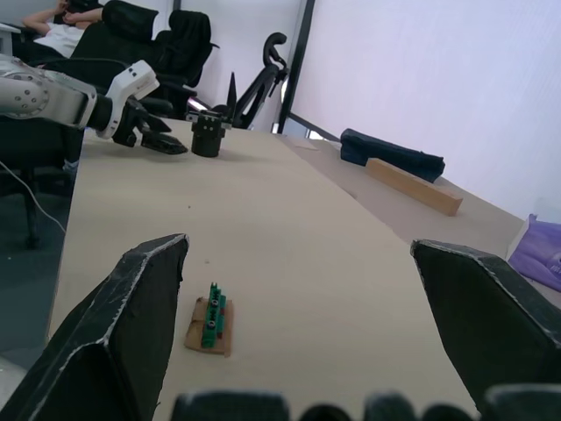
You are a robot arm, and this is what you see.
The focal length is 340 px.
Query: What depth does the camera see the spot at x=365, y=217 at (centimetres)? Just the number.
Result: 49.9
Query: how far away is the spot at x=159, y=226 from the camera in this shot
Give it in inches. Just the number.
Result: 13.5
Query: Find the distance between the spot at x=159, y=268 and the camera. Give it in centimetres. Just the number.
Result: 7.9
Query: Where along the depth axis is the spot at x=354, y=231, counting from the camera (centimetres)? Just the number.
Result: 44.4
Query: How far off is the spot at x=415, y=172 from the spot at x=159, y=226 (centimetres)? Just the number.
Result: 61.3
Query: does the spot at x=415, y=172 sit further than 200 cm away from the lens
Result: no
